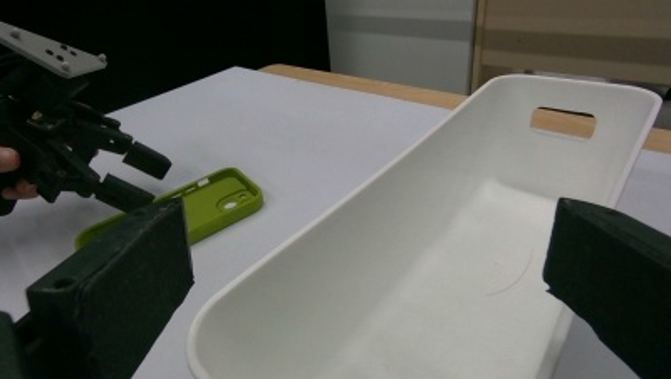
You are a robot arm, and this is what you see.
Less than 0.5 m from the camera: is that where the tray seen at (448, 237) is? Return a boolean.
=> true
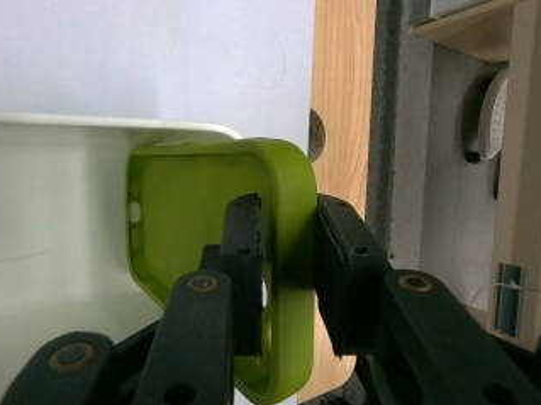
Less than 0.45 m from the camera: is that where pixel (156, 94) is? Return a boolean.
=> true
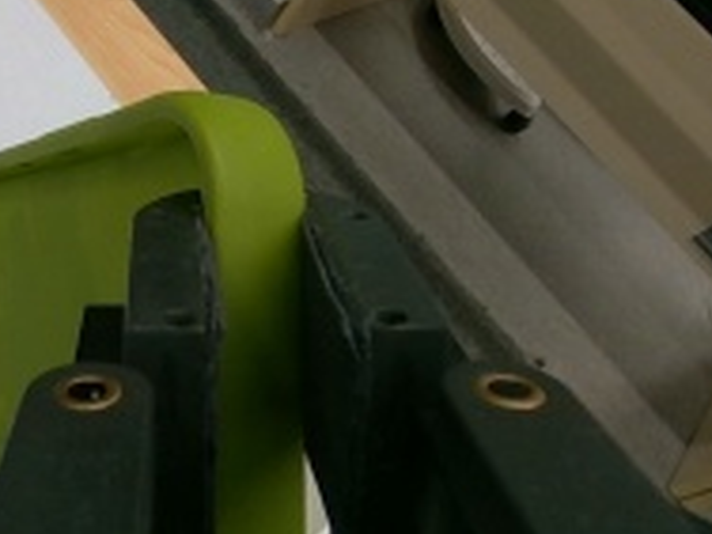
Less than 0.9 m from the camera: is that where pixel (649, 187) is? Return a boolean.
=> false
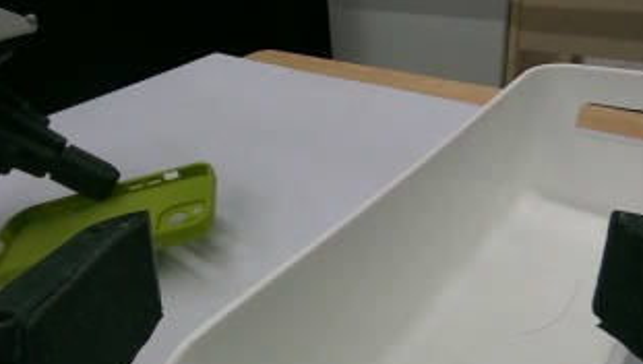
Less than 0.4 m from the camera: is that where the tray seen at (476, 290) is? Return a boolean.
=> true
